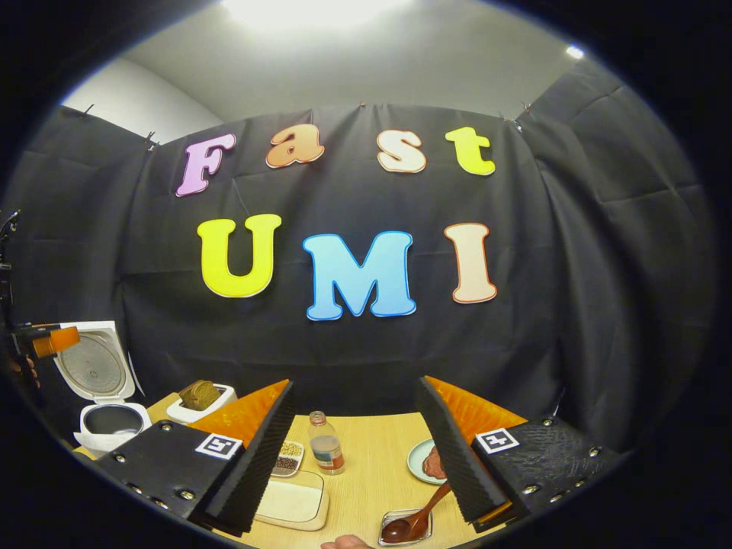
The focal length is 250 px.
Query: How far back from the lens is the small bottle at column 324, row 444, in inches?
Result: Close to 13.6in.
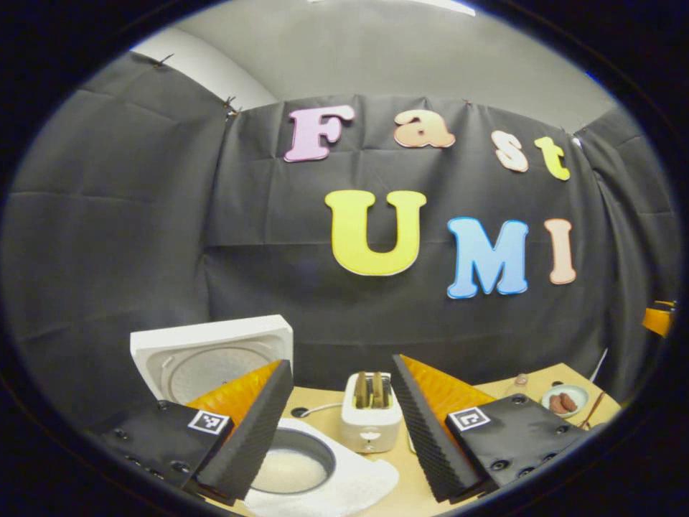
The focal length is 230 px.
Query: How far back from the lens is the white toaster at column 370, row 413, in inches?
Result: Close to 15.4in.
